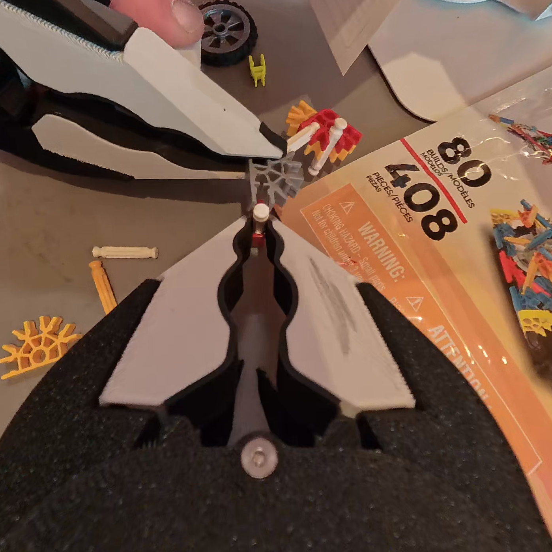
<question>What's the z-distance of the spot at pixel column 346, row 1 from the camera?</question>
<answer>about 13.4cm</answer>
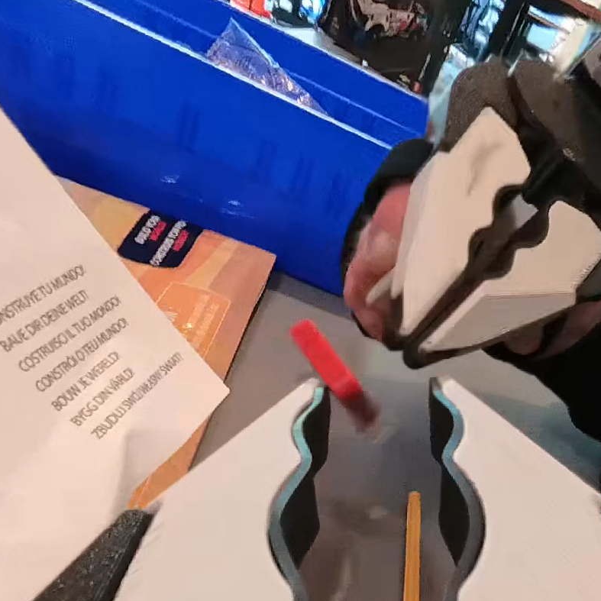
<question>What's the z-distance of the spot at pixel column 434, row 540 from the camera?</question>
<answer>about 25.8cm</answer>
